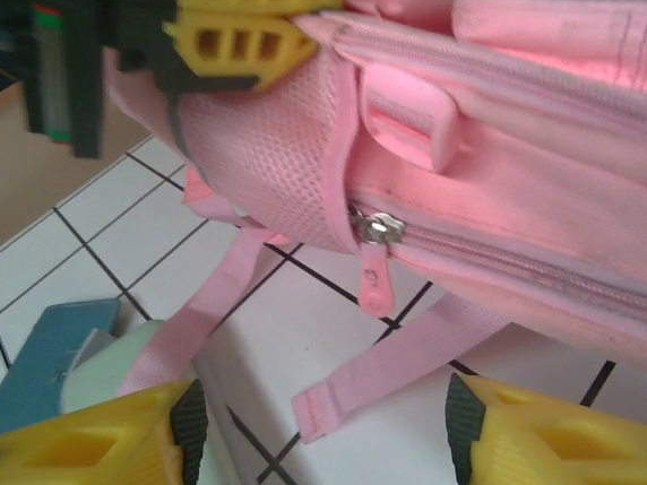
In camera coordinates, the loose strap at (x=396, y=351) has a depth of 240 mm.
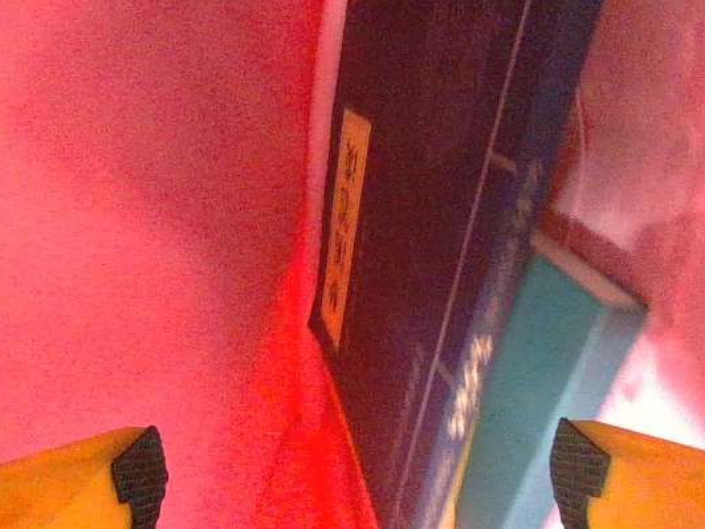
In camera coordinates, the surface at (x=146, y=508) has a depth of 86 mm.
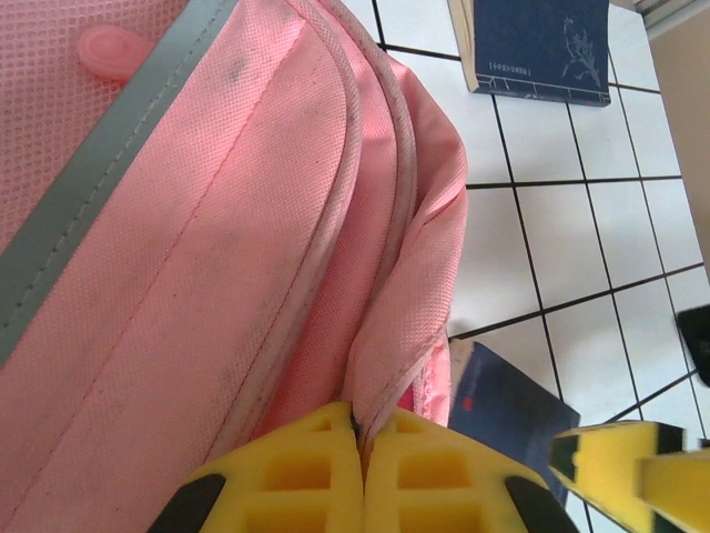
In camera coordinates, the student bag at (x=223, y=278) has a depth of 126 mm.
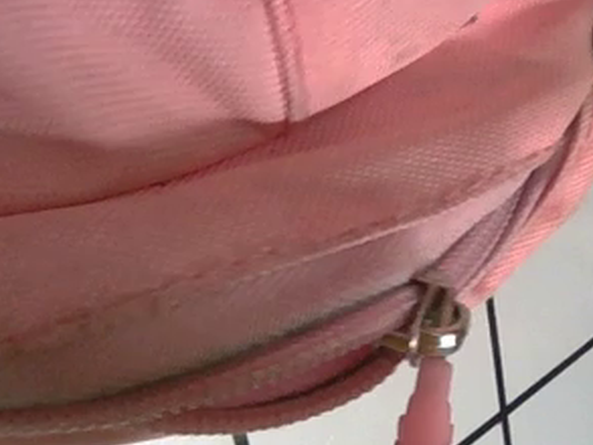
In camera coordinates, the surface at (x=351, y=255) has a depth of 101 mm.
